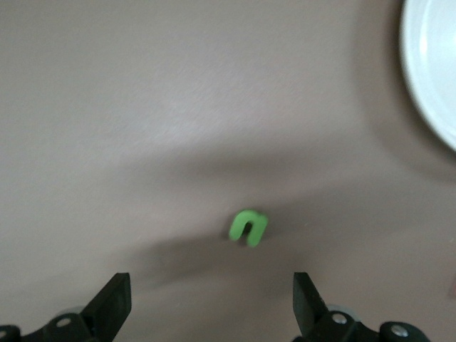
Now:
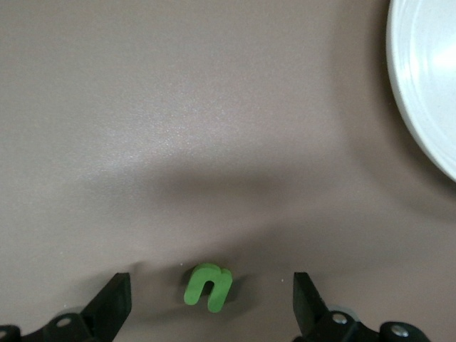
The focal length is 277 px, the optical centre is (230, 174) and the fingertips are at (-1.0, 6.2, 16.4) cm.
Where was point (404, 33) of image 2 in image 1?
[415, 29]
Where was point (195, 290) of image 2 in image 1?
[238, 228]
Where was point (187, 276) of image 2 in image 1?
[230, 219]
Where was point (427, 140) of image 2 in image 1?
[432, 115]
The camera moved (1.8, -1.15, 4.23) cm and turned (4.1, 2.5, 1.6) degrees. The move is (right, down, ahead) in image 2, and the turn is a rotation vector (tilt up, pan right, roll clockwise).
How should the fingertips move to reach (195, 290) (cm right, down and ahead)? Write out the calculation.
In image 1: (238, 228)
Lens distortion: small
Corrected for the turn = (238, 228) rotated by (-4.1, -2.5, -1.6) degrees = (228, 249)
Parallax in y = 249 − 290 = -41 px
Pixels from centre = 249 − 174 = 75 px
Depth = (focal length × move down − pixels from centre × move ahead) ÷ parallax = (277 × (-1.15) − 75 × 4.23) ÷ (-41) = (-318.55 − 317.25) ÷ (-41) = -635.8 ÷ (-41) = 15.5 cm
Right of the camera = (x − centre x) × depth ÷ focal length = (195 − 230) × 15.5 ÷ 277 = -2.0 cm
Down from the camera = (y − centre y) × depth ÷ focal length = (290 − 174) × 15.5 ÷ 277 = 6.5 cm
Offset = (right, down, depth) − fingertips = (-2.0, 6.5, 15.5) − (-1.0, 6.2, 16.4) = (-1.0, 0.3, -0.9) cm
Is that point where the fingertips would close? yes
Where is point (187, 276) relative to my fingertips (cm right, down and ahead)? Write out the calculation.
In image 1: (230, 219)
Lens distortion: small
Corrected for the turn = (230, 219) rotated by (-4.1, -2.5, -1.6) degrees = (219, 240)
Parallax in y = 240 − 276 = -36 px
Pixels from centre = 240 − 174 = 66 px
Depth = (focal length × move down − pixels from centre × move ahead) ÷ parallax = (277 × (-1.15) − 66 × 4.23) ÷ (-36) = (-318.55 − 279.18) ÷ (-36) = -597.73 ÷ (-36) = 16.6 cm
Right of the camera = (x − centre x) × depth ÷ focal length = (187 − 230) × 16.6 ÷ 277 = -2.6 cm
Down from the camera = (y − centre y) × depth ÷ focal length = (276 − 174) × 16.6 ÷ 277 = 6.1 cm
Offset = (right, down, depth) − fingertips = (-2.6, 6.1, 16.6) − (-1.0, 6.2, 16.4) = (-1.6, -0.1, 0.2) cm
Is that point where the fingertips would close? yes
